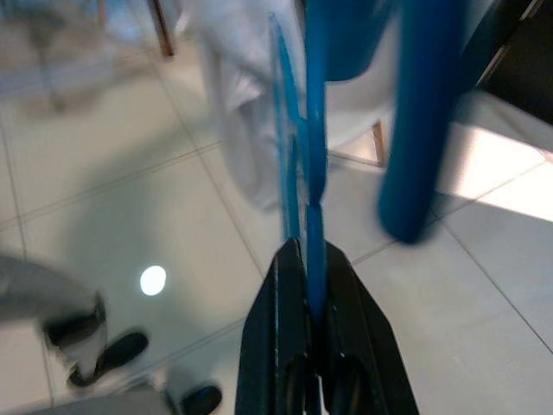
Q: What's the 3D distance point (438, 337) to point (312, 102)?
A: about 91.9 cm
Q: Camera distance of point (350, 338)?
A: about 6.8 cm
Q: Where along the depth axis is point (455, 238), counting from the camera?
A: about 95.0 cm
